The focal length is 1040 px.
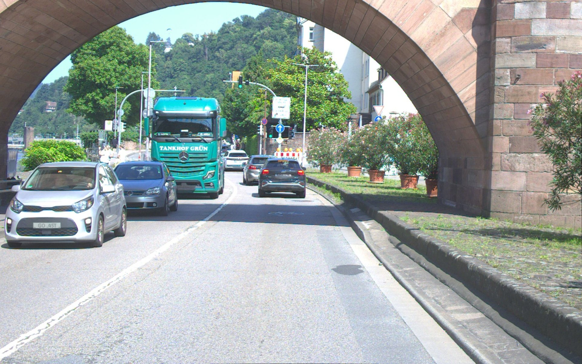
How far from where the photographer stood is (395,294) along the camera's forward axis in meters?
12.2

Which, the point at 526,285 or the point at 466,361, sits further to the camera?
the point at 526,285

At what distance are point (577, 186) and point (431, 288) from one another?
184 inches

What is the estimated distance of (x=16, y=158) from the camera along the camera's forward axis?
93.2 ft

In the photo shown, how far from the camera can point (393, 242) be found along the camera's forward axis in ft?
61.9

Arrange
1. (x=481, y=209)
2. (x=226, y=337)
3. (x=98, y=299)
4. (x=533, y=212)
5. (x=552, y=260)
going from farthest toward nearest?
(x=481, y=209), (x=533, y=212), (x=552, y=260), (x=98, y=299), (x=226, y=337)

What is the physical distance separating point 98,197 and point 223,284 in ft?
19.5

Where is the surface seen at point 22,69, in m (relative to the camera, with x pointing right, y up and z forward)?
(-6.40, 2.59, 24.97)

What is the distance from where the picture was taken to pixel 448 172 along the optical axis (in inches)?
1082

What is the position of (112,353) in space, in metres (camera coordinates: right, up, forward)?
(-1.40, -1.38, 8.25)

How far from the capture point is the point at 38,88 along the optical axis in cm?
2745

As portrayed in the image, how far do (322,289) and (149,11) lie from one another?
16.3 m

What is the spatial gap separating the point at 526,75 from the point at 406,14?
8.81 ft

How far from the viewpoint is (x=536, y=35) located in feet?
64.3

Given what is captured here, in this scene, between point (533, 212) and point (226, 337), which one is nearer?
point (226, 337)

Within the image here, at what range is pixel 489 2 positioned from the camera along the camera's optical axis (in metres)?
20.6

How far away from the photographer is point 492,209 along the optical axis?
20.8 metres

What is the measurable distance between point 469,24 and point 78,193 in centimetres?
835

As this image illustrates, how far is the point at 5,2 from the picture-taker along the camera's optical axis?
2085 centimetres

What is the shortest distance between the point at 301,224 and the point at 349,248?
238 inches

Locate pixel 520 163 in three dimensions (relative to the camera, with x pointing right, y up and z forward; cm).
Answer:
(440, 28, 1977)

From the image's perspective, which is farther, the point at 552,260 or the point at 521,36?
the point at 521,36

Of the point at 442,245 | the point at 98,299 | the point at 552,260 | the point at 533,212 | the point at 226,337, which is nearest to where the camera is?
the point at 226,337
